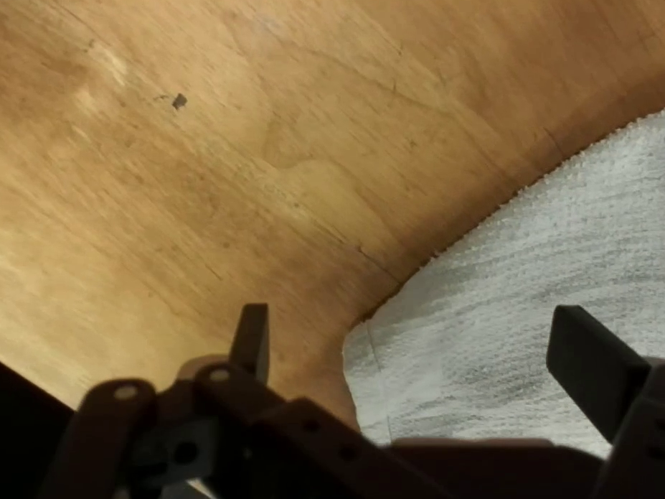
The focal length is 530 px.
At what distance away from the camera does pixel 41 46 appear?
204 millimetres

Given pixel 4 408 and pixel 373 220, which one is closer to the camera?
pixel 373 220

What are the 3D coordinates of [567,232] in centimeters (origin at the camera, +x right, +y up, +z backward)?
(9.8, 0.7, -22.5)

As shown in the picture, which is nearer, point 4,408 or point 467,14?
point 467,14

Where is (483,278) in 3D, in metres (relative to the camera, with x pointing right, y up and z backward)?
(0.062, -0.012, -0.221)

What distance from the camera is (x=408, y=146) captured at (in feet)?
0.73

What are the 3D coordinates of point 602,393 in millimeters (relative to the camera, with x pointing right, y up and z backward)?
(67, -36, -135)

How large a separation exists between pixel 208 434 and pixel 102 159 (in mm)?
148

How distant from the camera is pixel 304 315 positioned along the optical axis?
9.48 inches

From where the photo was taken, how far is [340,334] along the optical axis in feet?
0.80

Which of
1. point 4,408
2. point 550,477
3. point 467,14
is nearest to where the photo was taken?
point 550,477

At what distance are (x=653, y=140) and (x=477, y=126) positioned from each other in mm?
67

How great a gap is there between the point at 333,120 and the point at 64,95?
0.11 metres

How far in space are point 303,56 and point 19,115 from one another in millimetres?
119

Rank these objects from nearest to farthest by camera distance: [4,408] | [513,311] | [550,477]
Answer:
[550,477] < [513,311] < [4,408]

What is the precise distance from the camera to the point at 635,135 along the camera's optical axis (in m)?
0.21

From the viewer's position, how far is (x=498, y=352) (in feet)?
0.79

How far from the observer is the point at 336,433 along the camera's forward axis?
8.9 centimetres

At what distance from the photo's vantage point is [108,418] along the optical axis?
98 millimetres

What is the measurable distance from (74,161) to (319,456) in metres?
0.18

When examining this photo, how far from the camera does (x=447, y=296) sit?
220 millimetres

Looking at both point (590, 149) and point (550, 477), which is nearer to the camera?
point (550, 477)

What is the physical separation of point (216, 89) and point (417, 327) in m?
0.13
